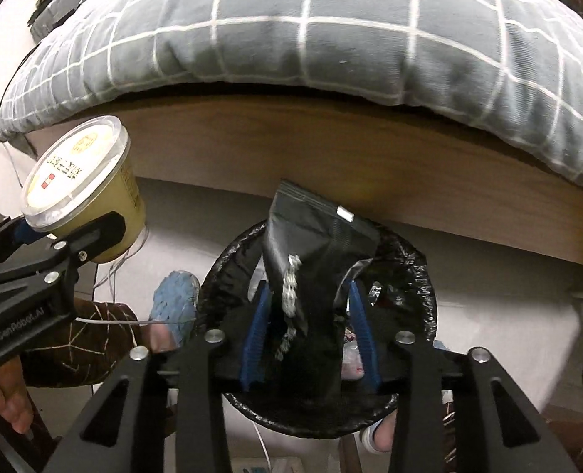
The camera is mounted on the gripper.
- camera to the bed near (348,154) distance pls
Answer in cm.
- Roughly 19 cm.
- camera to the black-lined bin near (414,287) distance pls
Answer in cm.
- Roughly 27 cm.
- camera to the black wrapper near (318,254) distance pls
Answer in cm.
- Roughly 12 cm.
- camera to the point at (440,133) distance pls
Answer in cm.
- Roughly 14 cm.
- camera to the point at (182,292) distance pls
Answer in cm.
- Roughly 53 cm.
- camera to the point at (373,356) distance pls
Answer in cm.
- Roughly 7 cm.
